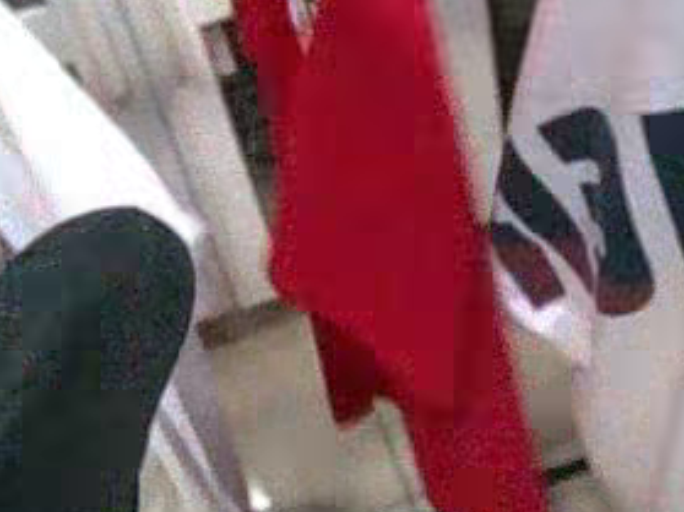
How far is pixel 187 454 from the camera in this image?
50.8 centimetres

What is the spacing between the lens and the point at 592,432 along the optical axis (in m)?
0.527

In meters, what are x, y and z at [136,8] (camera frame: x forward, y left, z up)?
(0.904, 0.185, 0.225)

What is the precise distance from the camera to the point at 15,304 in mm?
79

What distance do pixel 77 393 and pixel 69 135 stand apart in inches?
13.11

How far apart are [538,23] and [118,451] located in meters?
0.351

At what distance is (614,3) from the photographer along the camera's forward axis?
0.365m

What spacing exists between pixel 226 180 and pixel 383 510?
14.69 inches

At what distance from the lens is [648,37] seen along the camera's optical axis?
14.23 inches

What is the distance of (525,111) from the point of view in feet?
1.431

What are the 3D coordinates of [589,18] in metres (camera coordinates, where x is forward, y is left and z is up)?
(0.377, -0.097, 0.093)

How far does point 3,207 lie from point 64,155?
0.113 feet

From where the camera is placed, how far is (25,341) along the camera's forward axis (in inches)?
2.97

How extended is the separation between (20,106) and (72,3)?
1.762 feet

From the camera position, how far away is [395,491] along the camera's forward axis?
1016 millimetres

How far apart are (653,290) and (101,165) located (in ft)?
0.792

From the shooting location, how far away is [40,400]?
0.072 meters

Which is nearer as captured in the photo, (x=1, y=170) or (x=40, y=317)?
(x=40, y=317)

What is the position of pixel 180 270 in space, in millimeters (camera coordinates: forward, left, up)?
(98, 16, -1)
